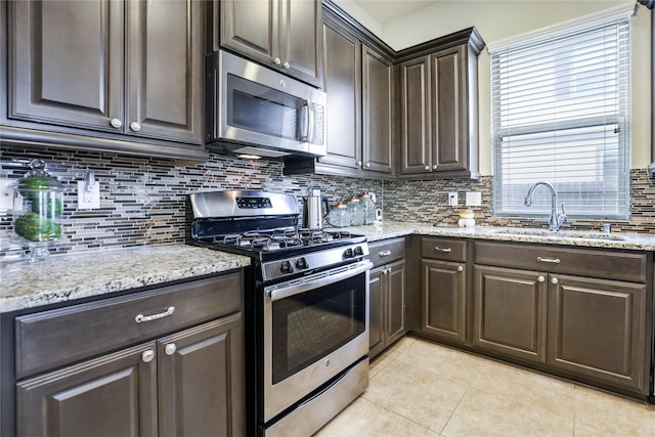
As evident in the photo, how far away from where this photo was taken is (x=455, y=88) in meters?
2.65

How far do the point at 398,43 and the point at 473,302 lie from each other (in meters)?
2.58

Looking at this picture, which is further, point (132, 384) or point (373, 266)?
point (373, 266)

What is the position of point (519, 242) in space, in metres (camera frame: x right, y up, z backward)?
(1.23, -0.15, -2.11)

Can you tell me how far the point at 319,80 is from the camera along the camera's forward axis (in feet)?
6.64

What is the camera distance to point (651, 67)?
2.10m

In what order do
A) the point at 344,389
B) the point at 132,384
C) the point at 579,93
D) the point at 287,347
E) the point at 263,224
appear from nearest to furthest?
1. the point at 132,384
2. the point at 287,347
3. the point at 344,389
4. the point at 263,224
5. the point at 579,93

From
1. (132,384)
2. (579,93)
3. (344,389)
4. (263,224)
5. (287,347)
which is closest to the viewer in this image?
(132,384)

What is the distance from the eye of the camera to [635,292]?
1.79 metres

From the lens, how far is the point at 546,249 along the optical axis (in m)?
2.03

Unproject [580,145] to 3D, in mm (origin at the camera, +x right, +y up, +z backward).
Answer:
(1859, 533, -2422)

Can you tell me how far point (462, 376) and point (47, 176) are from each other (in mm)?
2415

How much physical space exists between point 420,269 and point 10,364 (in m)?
2.28

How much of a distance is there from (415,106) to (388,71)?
38 cm

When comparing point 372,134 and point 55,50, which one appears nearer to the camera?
point 55,50

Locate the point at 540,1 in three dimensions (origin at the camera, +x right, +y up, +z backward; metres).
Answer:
(1.66, 1.69, -2.57)

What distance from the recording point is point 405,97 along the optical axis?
2.88m

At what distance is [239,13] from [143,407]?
168 cm

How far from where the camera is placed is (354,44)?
2477 millimetres

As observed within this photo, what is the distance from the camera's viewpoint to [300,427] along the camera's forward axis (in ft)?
4.90

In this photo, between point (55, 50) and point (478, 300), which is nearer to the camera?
point (55, 50)

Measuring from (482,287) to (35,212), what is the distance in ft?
8.06

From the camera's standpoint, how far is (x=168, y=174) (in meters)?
1.73
